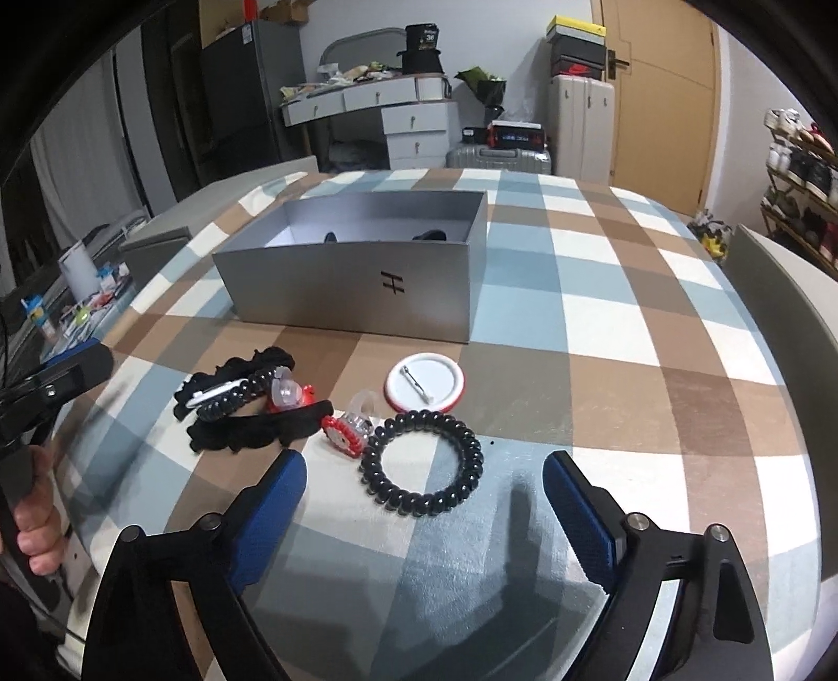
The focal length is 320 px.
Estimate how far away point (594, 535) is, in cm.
6.7
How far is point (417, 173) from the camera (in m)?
0.49
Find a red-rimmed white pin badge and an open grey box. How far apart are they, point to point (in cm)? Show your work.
Red-rimmed white pin badge: at (424, 387), depth ≈ 16.6 cm
Open grey box: at (360, 273), depth ≈ 17.0 cm
Gap in the image plane ≈ 7.1 cm
Depth gap = 17.0 - 16.6 = 0.4 cm
Straight-line distance = √(gap in the image plane² + depth gap²) = √(7.1² + 0.4²) = 7.1 cm
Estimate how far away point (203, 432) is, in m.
0.15
